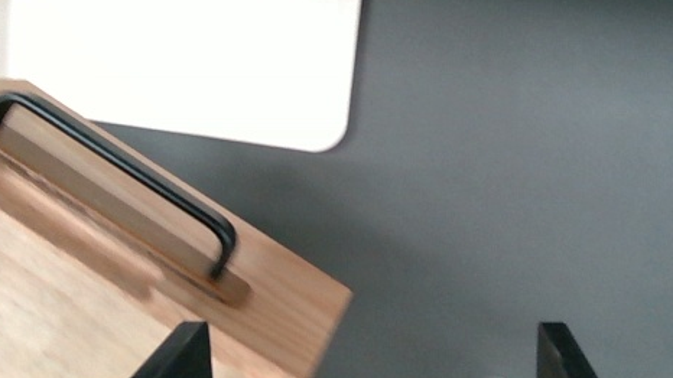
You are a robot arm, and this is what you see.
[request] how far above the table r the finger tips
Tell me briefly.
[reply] I'd estimate 0.421 m.
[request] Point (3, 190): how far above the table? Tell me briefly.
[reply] It's 0.289 m up.
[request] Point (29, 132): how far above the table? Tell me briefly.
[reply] Its height is 0.250 m.
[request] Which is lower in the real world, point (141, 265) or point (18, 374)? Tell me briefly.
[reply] Point (18, 374) is lower.
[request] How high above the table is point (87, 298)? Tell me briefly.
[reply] Its height is 0.214 m.
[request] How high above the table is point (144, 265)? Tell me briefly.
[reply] It's 0.285 m up.
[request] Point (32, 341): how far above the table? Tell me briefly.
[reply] Its height is 0.213 m.
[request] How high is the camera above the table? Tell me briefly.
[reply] The camera is at 0.567 m.
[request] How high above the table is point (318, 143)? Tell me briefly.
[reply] It's 0.000 m up.
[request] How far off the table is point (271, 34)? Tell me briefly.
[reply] Its height is 0.000 m.
